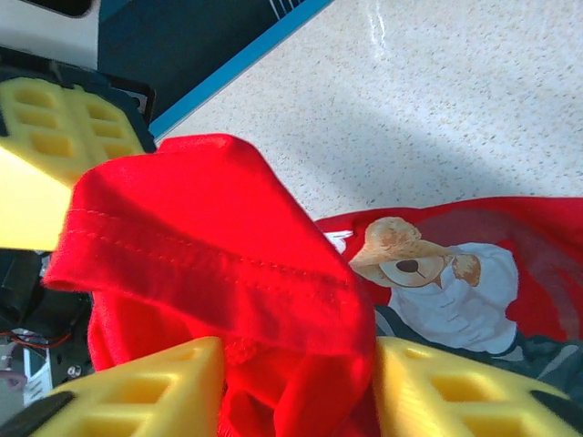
tool-frame planar end effector move to the red cloth seen at x=189, y=243: 0.03 meters to the left, 0.03 meters up
distance camera to the red cloth seen at x=189, y=243: 0.09 meters
